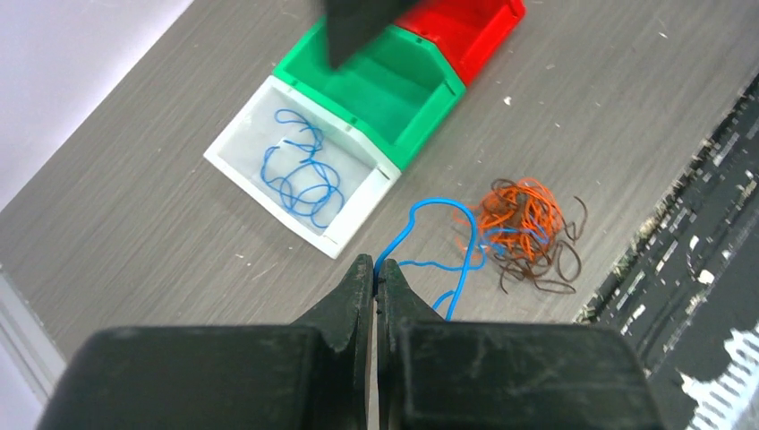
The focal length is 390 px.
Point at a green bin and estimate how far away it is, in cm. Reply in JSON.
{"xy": [396, 89], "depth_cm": 48.4}
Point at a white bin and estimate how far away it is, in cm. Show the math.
Location: (254, 132)
Opposite edges: (238, 113), (369, 214)
Span in the image = √((369 - 238)² + (214 - 113)²) = 165 px
Actual span ≈ 18.6 cm
Depth = focal length · actual span / span in the image = 390 · 18.6 / 165 = 44.0 cm
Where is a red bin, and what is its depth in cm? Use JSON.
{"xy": [467, 26], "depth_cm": 48.6}
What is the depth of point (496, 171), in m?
0.431
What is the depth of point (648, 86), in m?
0.421
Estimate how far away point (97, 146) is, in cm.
57.3
